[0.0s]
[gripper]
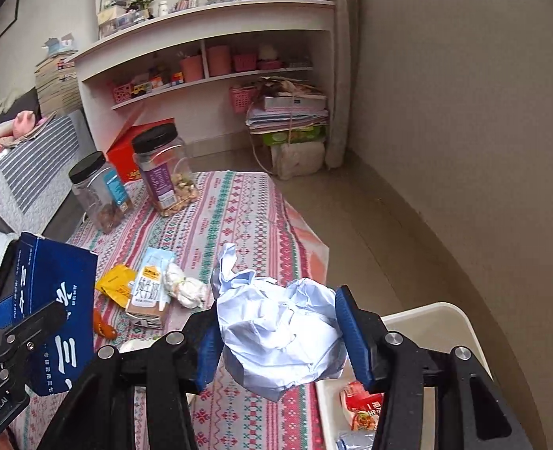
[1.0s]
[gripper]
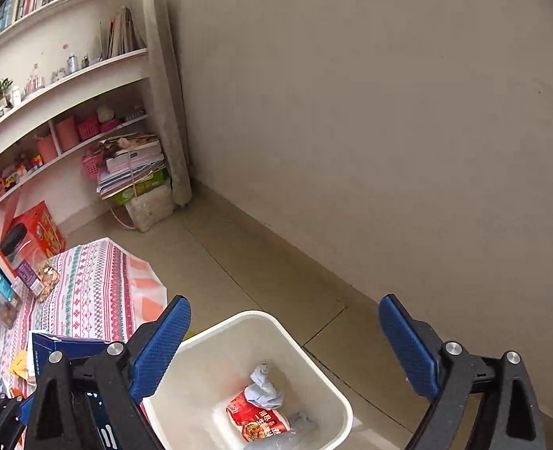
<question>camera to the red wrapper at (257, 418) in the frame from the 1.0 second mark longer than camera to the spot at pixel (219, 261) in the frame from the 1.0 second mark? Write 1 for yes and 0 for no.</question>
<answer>0</answer>
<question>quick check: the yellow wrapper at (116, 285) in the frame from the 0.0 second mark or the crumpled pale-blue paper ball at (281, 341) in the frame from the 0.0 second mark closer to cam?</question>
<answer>crumpled pale-blue paper ball</answer>
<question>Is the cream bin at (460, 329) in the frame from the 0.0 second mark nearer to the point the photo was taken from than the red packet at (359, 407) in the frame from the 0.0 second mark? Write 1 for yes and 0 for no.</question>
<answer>1</answer>
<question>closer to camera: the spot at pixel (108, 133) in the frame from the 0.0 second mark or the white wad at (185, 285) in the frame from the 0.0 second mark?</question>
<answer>white wad at (185, 285) in the frame from the 0.0 second mark</answer>
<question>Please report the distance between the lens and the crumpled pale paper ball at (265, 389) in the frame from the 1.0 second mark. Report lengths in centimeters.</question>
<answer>37.2</answer>
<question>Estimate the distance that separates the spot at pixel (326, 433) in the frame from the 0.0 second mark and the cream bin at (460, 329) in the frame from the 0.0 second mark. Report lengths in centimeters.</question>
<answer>22.4</answer>
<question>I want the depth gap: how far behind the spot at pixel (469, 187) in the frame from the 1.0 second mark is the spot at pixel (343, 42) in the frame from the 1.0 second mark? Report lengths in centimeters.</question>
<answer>4.6</answer>
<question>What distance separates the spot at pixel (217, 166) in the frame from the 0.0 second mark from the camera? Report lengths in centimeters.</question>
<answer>117.0</answer>
